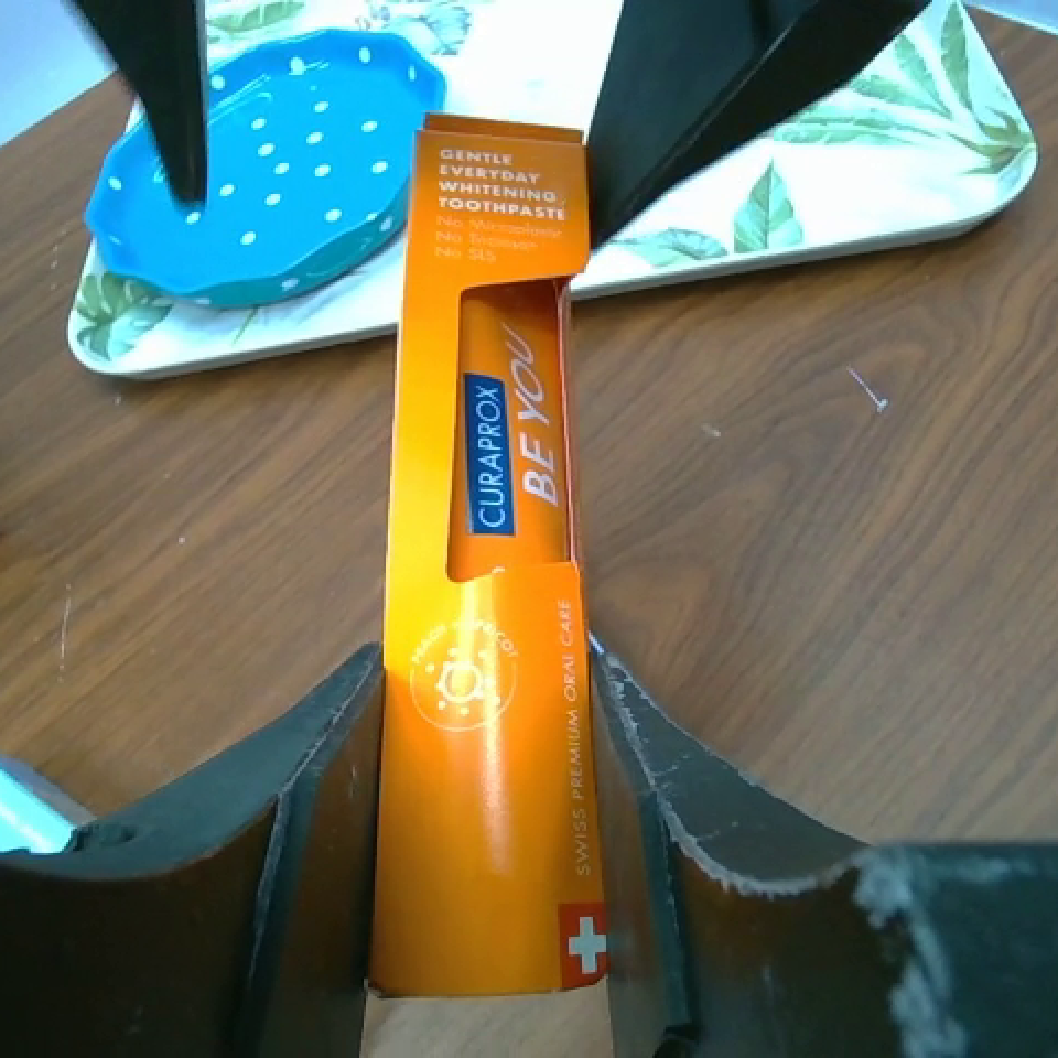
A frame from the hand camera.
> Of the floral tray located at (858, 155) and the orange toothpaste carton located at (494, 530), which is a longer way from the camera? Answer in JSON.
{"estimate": "floral tray"}
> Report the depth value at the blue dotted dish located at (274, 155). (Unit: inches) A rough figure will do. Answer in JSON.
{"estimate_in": 18}
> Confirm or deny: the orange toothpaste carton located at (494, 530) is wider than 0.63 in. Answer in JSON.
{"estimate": true}
